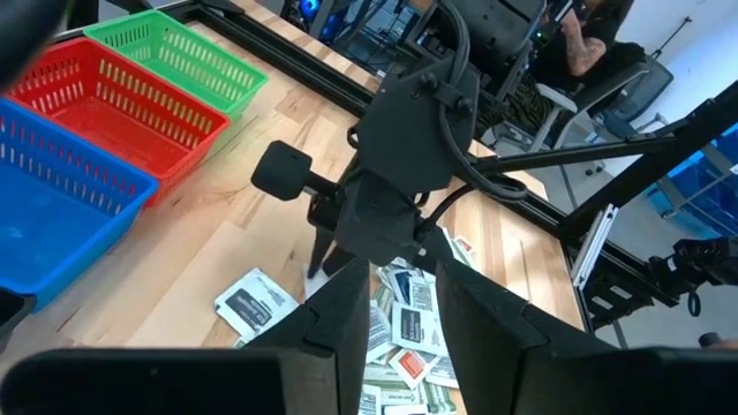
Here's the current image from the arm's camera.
Input: The white packet at (255, 303) within 400 millimetres of the fingers' ends? Return a boolean.
Output: True
Input: Please report the left/right offset of the blue bin at (75, 194) from the gripper.
Output: Left by 249 millimetres
Input: Quick check: fingertips to the blue bin at (75, 194), along the approach axis, how far?
Output: Roughly 186 millimetres
